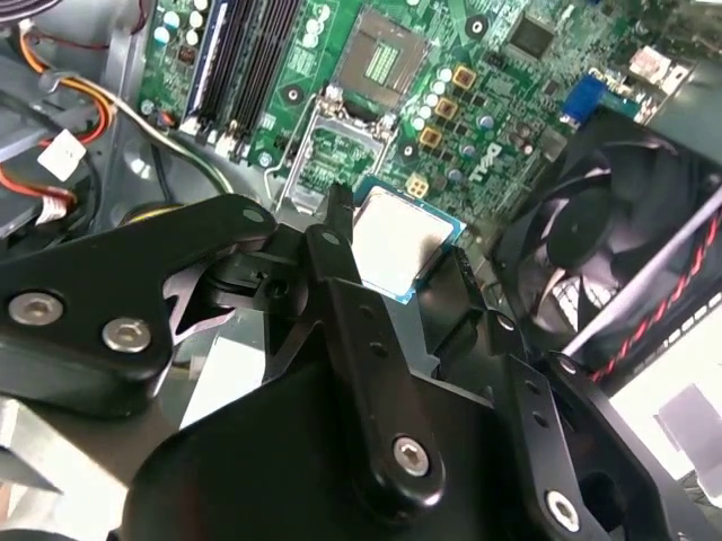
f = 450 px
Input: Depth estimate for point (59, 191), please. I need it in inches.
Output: around 9.1 in
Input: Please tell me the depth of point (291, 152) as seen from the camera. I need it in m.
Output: around 0.272 m
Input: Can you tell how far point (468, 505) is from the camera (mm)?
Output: around 67 mm
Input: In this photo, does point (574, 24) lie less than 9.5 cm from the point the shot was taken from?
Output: no
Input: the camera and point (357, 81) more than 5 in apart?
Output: yes
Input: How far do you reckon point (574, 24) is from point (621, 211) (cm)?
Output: around 12.2 cm
